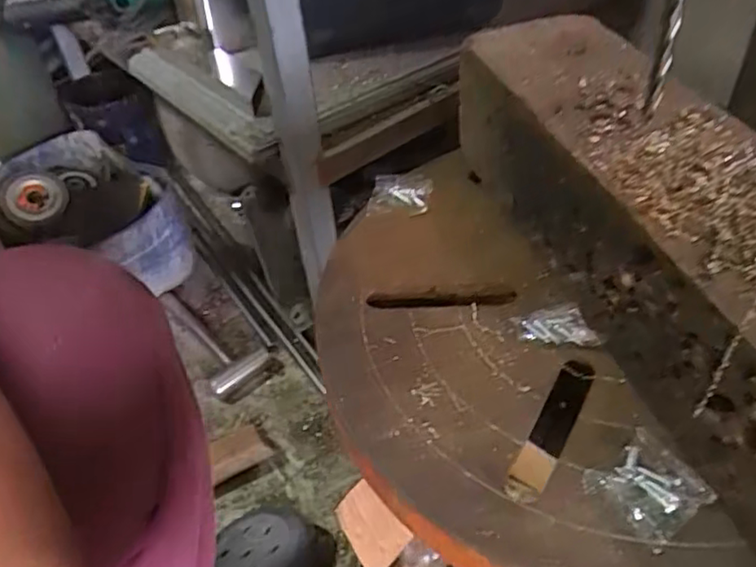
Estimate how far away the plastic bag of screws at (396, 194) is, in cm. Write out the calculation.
Opposite edges: (371, 192), (431, 192)
Physical span: about 3.7 cm
Span in pixels = 431 - 371 = 60 px
Focal length: about 650 px
Distance = focal length * physical span / span in pixels = 650 * 3.7 / 60 = 40.1 cm
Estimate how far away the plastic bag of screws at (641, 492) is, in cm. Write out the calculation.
Opposite edges: (589, 469), (669, 540)
Physical span: about 4.2 cm
Span in pixels = sqrt((669 - 589)^2 + (540 - 469)^2) = 107 px
Distance = focal length * physical span / span in pixels = 650 * 4.2 / 107 = 25.5 cm
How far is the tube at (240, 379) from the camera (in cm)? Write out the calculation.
Opposite edges: (214, 397), (274, 352)
Physical span: about 11.3 cm
Span in pixels = sqrt((274 - 214)^2 + (397 - 352)^2) = 75 px
Distance = focal length * physical span / span in pixels = 650 * 11.3 / 75 = 97.9 cm
